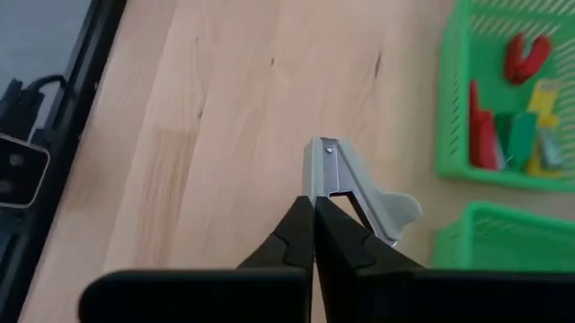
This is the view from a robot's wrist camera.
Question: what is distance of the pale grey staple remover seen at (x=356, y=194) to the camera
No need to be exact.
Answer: Depth: 128 millimeters.

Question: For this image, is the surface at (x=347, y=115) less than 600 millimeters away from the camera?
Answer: yes

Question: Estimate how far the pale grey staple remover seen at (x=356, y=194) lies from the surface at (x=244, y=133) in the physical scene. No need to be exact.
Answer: My estimate is 124 millimeters.

